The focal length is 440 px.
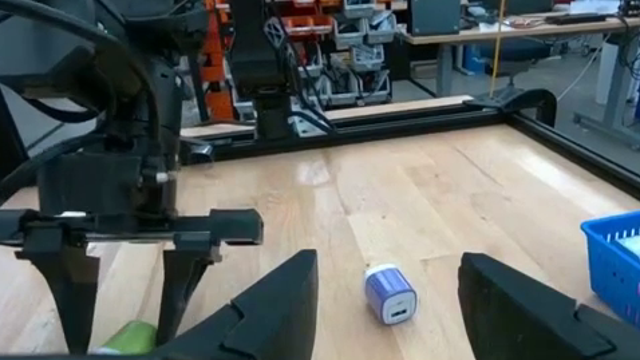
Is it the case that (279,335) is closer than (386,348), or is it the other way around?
(279,335)

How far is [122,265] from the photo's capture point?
0.422m

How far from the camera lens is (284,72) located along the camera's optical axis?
595mm

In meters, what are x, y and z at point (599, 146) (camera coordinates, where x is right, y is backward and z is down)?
(1.784, -2.656, -0.215)

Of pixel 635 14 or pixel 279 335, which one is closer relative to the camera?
pixel 279 335

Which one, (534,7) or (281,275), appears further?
(534,7)

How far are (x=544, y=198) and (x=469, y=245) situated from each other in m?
0.130

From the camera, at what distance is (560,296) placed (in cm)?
7.4

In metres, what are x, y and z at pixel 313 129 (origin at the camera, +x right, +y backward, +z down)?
(-0.008, -0.669, -0.078)

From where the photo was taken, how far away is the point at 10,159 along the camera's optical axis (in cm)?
60.1

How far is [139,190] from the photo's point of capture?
265 millimetres

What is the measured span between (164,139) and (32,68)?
3.58 inches

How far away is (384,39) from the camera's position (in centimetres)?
215.3

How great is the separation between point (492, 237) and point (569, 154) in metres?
0.231

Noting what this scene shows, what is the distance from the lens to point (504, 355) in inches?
3.07

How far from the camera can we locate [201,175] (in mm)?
604

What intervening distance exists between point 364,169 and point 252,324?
0.513 m
